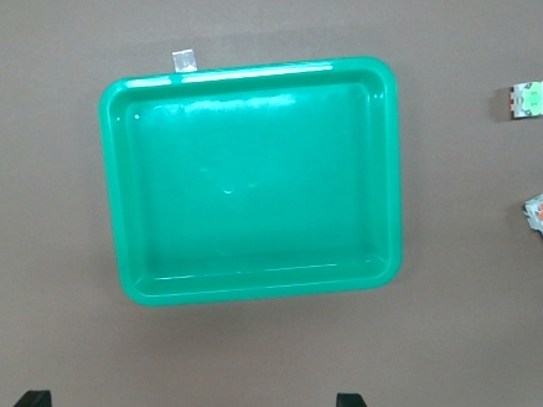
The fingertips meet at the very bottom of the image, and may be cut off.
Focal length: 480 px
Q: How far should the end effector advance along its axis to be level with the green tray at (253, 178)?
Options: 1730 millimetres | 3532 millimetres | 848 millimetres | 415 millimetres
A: 415 millimetres
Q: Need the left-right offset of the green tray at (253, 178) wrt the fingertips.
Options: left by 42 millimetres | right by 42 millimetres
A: right by 42 millimetres
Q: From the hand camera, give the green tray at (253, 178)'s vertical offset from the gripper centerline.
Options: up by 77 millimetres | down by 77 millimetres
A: up by 77 millimetres
